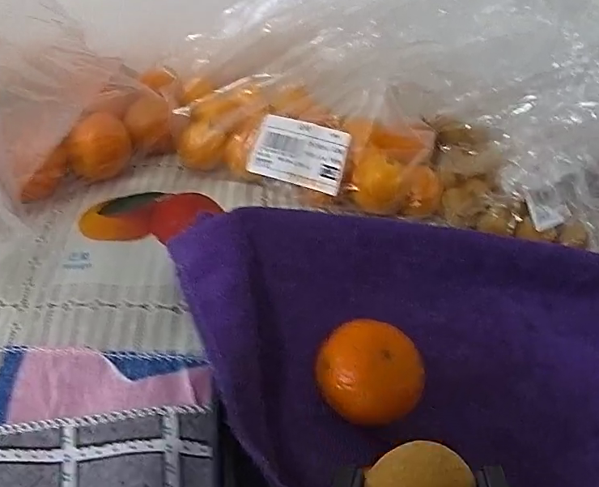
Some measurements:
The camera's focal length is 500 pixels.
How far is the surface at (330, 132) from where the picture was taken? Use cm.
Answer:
28.2
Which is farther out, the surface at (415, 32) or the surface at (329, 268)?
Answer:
surface at (415, 32)
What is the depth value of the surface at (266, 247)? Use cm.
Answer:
21.8
